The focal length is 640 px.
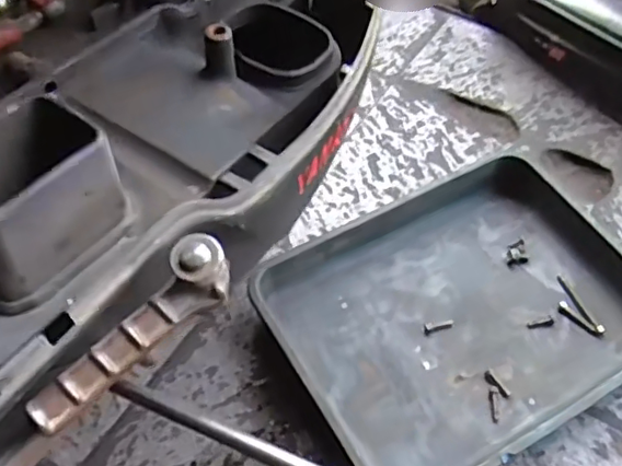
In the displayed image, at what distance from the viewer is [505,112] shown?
2.695ft

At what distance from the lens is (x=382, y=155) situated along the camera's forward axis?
2.555 feet

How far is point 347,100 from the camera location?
0.31m

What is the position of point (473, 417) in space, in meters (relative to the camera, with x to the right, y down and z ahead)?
(0.150, 0.170, 0.589)

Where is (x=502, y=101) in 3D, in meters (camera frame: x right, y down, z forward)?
(0.249, -0.172, 0.832)

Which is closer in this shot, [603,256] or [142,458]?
[142,458]

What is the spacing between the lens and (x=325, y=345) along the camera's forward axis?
630mm

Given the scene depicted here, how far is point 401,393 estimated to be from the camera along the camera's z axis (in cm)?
60.5

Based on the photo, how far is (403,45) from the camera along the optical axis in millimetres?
893

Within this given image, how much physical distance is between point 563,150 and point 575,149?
0.72 inches

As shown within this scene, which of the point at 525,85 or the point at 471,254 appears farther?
the point at 525,85

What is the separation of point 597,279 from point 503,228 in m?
0.11

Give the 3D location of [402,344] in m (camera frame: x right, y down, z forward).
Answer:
(0.091, 0.110, 0.637)

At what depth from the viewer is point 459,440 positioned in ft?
1.89

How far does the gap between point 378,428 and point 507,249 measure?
0.25 metres

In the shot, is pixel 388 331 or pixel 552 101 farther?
pixel 552 101

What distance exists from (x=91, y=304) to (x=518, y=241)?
22.31 inches

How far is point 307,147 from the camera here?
11.43 inches

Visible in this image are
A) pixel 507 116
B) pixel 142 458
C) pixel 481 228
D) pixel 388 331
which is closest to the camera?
pixel 142 458

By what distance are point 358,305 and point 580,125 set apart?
393 millimetres

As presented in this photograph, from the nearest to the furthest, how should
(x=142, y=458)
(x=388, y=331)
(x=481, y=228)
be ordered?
(x=142, y=458), (x=388, y=331), (x=481, y=228)

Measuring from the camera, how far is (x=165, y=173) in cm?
27.0

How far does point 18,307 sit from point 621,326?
0.58 m
